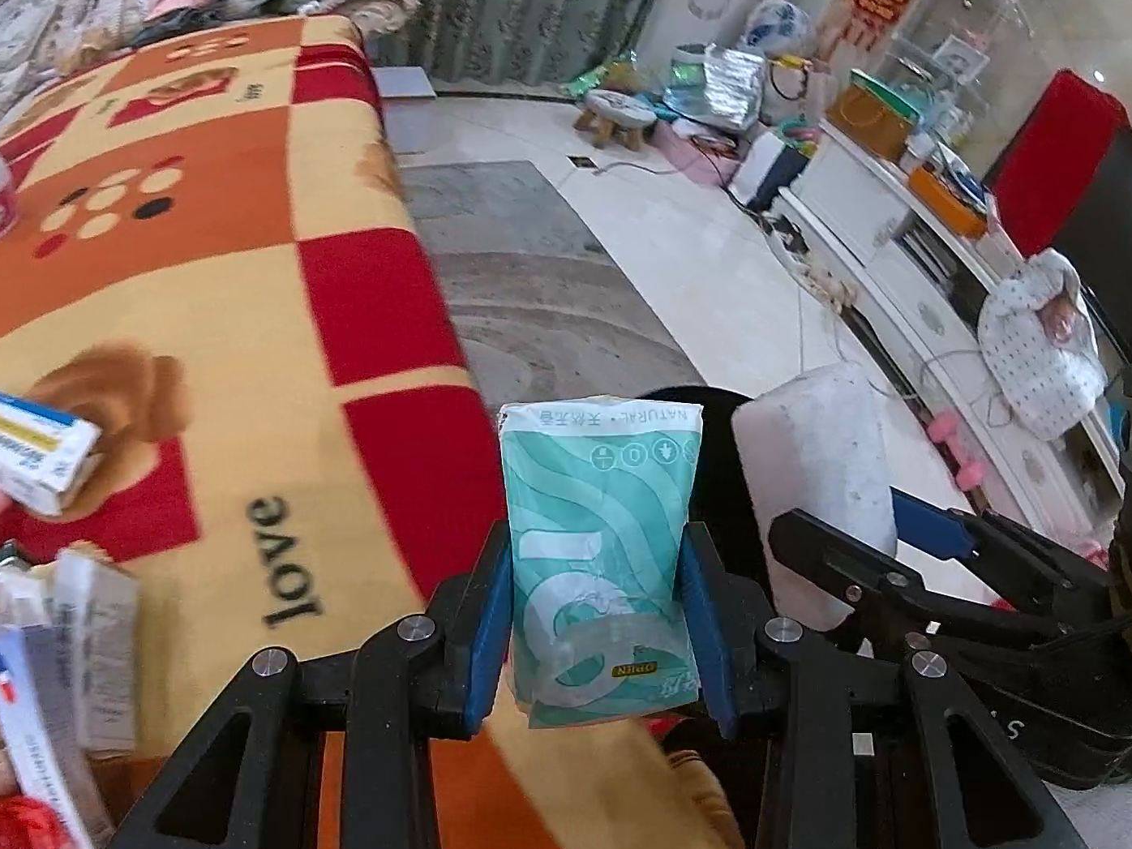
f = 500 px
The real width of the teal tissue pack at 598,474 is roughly 4 centimetres.
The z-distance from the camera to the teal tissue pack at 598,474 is 11 centimetres.
